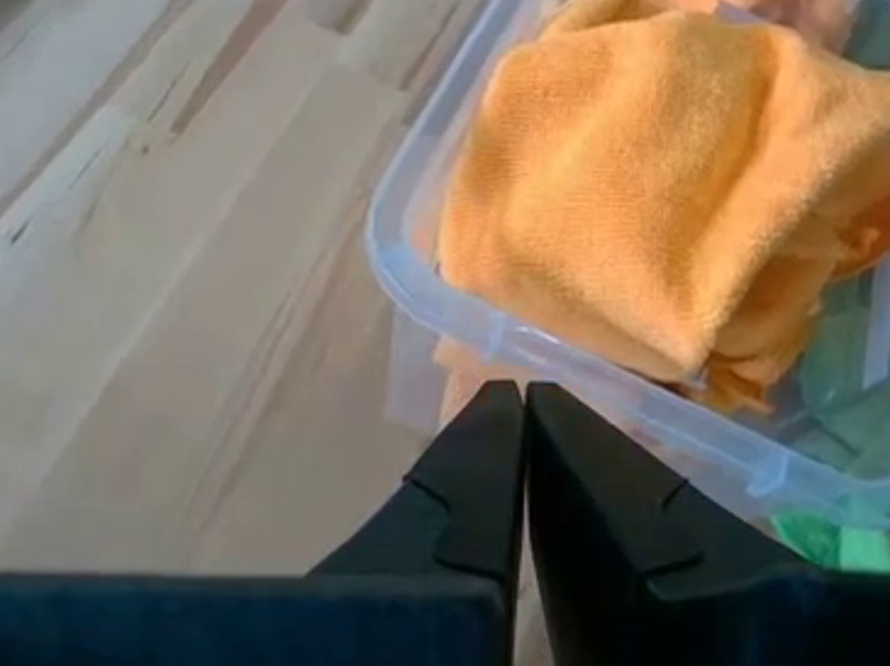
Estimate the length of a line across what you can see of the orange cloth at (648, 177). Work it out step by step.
Actual size ≈ 15.1 cm
Opposite edges: (479, 112), (872, 264)
Size in the image = √((872 - 479)² + (264 - 112)²) = 421 px
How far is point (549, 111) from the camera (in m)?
0.258
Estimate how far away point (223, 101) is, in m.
0.425
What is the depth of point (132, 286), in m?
0.364
